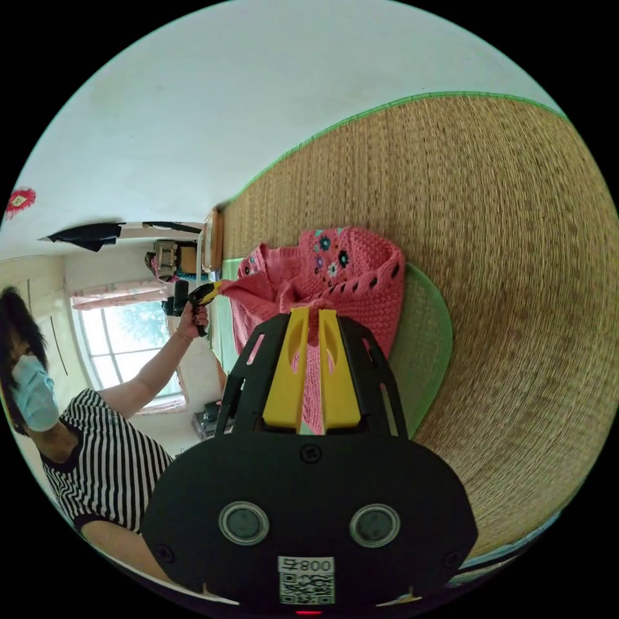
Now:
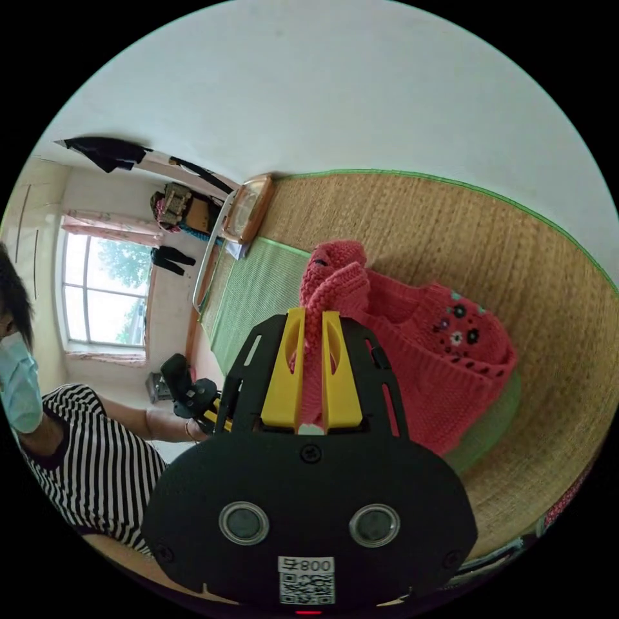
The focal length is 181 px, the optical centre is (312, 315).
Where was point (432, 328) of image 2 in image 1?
[314, 272]
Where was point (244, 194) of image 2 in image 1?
[207, 230]
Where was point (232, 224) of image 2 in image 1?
[205, 257]
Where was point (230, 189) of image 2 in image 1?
[199, 230]
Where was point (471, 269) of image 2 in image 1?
[331, 202]
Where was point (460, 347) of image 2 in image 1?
[337, 276]
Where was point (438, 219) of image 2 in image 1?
[302, 179]
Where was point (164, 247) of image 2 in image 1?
[170, 297]
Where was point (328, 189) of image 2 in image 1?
[245, 201]
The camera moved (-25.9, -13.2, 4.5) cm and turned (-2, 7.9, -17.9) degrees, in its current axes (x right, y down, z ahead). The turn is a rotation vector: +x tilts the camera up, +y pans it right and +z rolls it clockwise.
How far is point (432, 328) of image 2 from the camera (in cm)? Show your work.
In image 1: (314, 272)
Lens distortion: too large to triangulate
Estimated depth: about 31.9 cm
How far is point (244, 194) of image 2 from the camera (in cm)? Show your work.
In image 1: (207, 230)
Lens distortion: too large to triangulate
Estimated depth: about 93.8 cm
